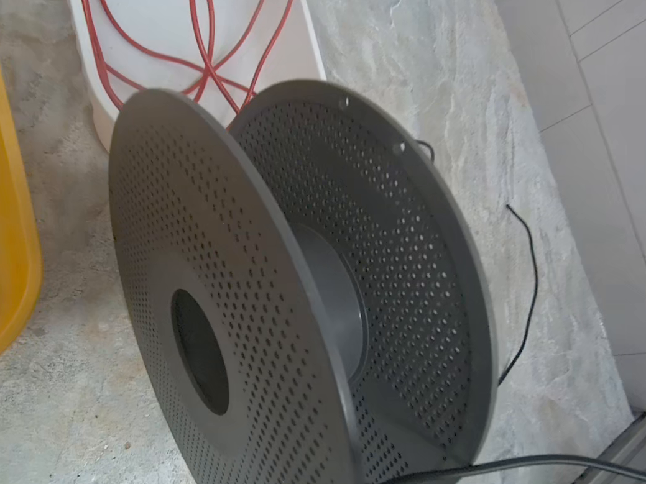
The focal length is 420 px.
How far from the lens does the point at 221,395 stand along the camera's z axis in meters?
0.165

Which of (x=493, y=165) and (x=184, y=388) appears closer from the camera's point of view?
(x=184, y=388)

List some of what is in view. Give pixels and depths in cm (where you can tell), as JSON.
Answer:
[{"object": "grey perforated spool", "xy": [292, 306], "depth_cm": 10.9}, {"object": "tangled red wire", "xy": [202, 15]}]

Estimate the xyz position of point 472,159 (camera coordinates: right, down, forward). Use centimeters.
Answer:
(17.2, -8.7, 52.0)

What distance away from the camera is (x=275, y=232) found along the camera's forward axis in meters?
0.108

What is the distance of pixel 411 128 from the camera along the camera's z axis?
0.472 m

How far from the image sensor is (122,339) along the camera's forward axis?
248 mm

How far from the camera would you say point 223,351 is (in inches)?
5.80

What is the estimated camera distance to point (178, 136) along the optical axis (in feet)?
0.446

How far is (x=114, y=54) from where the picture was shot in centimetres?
29.6

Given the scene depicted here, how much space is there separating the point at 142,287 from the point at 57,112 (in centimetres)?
14.6

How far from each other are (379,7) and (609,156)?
1.268ft

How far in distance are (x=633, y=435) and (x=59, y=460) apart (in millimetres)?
668

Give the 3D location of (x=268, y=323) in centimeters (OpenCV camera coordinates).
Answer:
(-1.6, 2.3, 11.9)

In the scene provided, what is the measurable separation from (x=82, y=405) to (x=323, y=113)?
0.666ft

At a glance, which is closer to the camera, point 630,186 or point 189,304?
point 189,304

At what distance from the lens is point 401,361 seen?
0.542 feet

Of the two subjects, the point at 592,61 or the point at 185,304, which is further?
the point at 592,61
